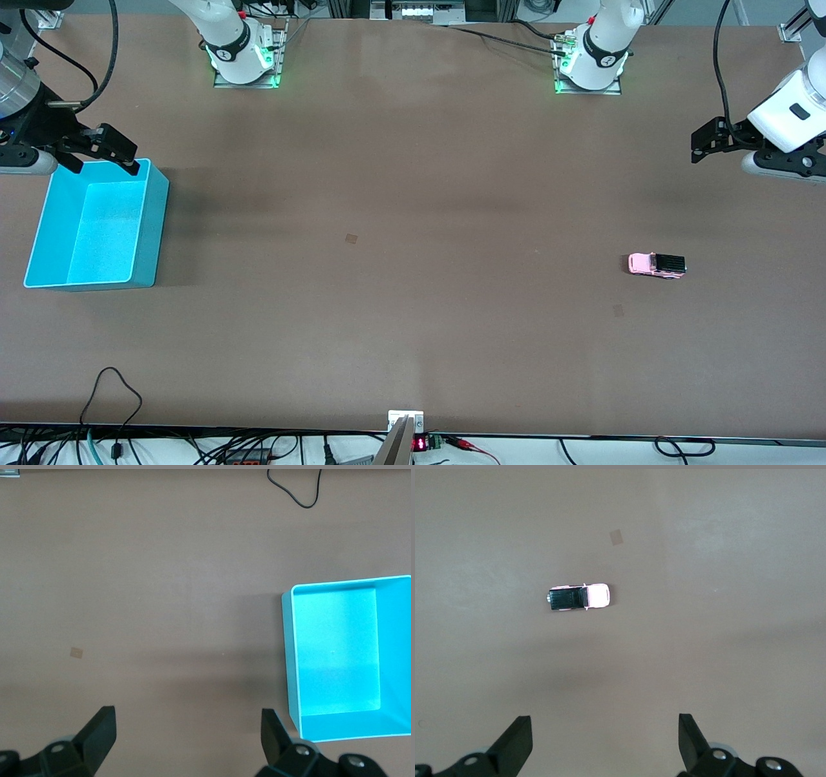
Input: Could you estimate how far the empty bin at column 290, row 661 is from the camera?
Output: 53.8 cm.
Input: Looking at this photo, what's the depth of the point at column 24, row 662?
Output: 60.0 cm.
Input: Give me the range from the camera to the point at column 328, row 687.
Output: 59.1 cm.
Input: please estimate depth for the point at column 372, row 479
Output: 56.7 cm.
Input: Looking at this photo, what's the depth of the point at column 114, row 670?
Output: 59.8 cm.
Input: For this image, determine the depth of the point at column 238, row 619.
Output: 58.8 cm.
